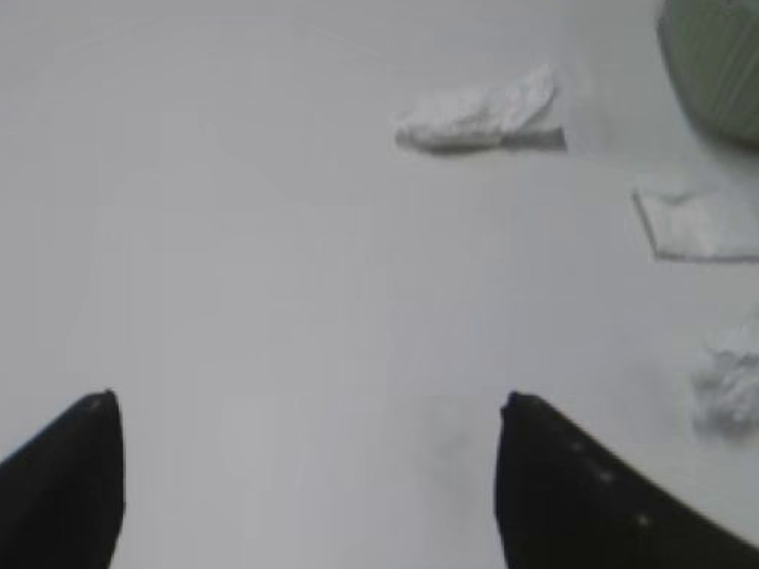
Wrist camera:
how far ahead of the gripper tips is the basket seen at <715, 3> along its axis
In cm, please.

31.7

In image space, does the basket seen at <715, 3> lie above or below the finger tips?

above

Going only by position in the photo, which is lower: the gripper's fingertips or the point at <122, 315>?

the gripper's fingertips

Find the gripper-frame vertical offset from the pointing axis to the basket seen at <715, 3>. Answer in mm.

up 62

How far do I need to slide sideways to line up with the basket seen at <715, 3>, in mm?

right 221

